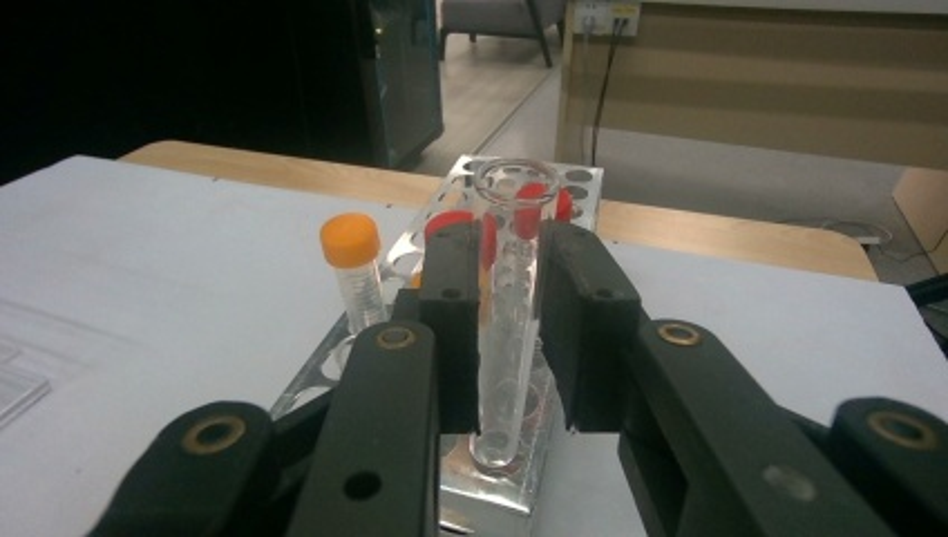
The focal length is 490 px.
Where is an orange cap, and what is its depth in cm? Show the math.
Pixel: (349, 240)
Edge pixels: (323, 249), (376, 231)
Size in the image = √((376 - 323)² + (249 - 231)²) = 56 px
Actual size ≈ 2.0 cm
Distance = focal length · actual size / size in the image = 490 · 2.0 / 56 = 17.5 cm
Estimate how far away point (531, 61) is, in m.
3.408
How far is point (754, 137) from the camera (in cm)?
131.8
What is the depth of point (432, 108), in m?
2.026
